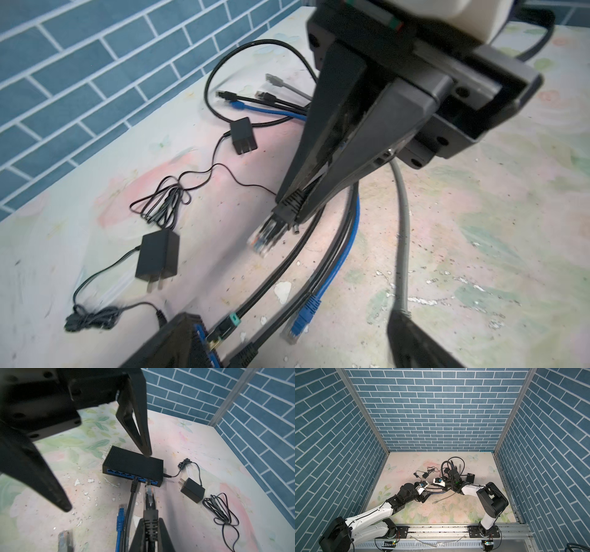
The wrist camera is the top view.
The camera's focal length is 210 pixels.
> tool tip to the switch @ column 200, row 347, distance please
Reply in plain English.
The fingertips are 132 millimetres from the switch @ column 200, row 347.
